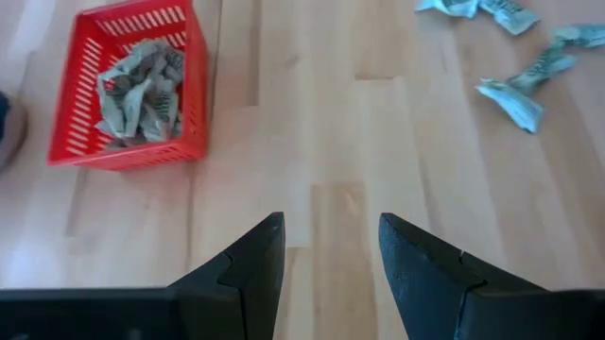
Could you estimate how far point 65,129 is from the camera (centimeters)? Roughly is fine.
~24 cm
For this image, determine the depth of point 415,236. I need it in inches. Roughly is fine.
~3 in
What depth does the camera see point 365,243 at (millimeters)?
~224 mm
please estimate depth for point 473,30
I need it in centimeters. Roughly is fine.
~27 cm
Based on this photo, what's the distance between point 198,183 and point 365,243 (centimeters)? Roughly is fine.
~15 cm
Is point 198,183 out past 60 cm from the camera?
no
